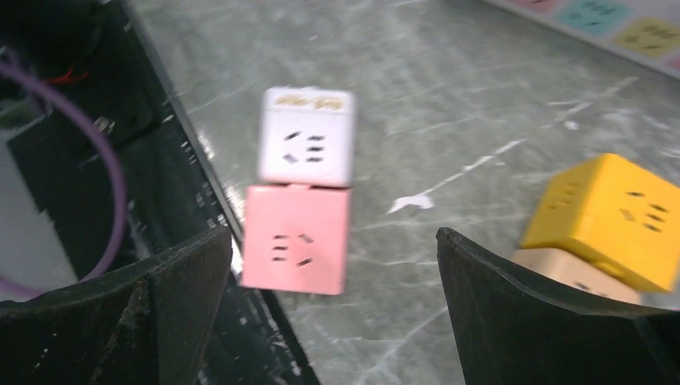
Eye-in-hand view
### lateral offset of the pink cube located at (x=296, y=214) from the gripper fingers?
Left 2.3 cm.

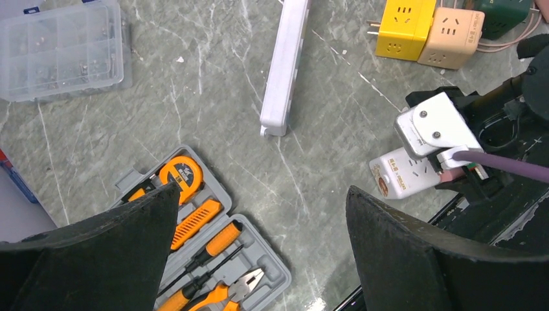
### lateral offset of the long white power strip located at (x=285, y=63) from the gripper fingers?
Right 1.8 cm.

